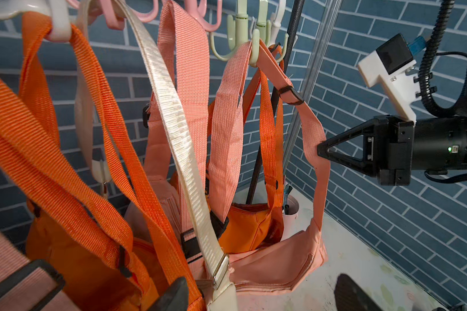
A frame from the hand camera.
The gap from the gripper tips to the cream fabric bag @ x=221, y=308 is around one hundred eighty-six millimetres.
